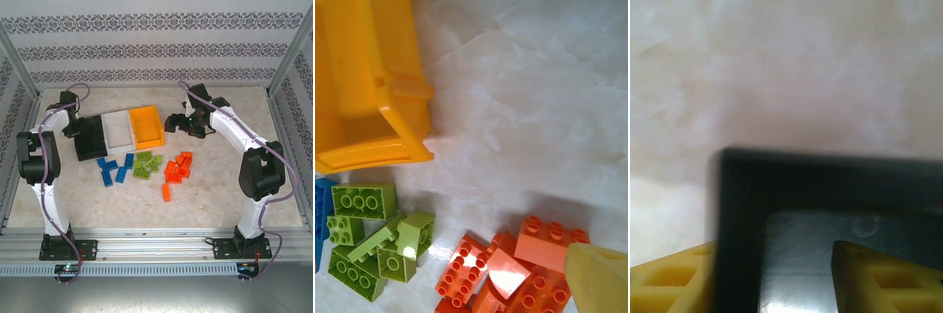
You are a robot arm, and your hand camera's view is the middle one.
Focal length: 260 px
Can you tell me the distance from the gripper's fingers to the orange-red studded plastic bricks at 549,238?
0.114 meters.

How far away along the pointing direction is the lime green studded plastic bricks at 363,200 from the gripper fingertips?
0.135 meters.

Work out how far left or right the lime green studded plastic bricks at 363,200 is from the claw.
Left by 0.072 meters.

